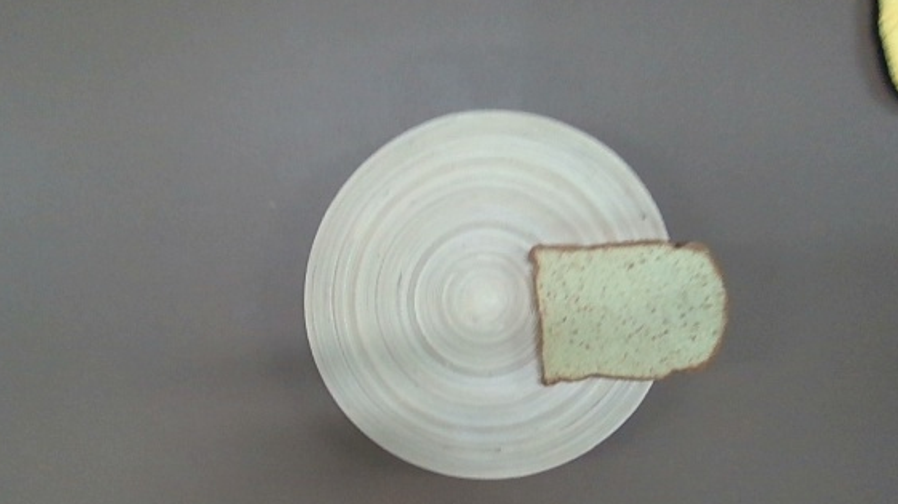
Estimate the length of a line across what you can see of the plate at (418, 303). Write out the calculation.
Physical size ≈ 29.6 cm
Opposite edges: (460, 475), (503, 111)
Size in the image = √((503 − 460)² + (475 − 111)²) = 367 px
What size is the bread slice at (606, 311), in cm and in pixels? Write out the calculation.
Physical size ≈ 13.7 cm
Opposite edges: (539, 314), (726, 306)
Size in the image = √((726 − 539)² + (314 − 306)²) = 187 px
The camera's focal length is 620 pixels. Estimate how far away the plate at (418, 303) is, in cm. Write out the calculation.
Distance = focal length × physical size / size in the image = 620 × 29.6 / 367 = 50.0 cm
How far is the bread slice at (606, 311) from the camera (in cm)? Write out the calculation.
Distance = focal length × physical size / size in the image = 620 × 13.7 / 187 = 45.4 cm
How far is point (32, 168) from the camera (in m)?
0.522
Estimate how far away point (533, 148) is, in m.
0.481
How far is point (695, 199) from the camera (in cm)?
51.4
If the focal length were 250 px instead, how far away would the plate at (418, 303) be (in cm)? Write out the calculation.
Distance = focal length × physical size / size in the image = 250 × 29.6 / 367 = 20.2 cm
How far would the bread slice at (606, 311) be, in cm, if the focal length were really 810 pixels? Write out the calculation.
Distance = focal length × physical size / size in the image = 810 × 13.7 / 187 = 59.3 cm
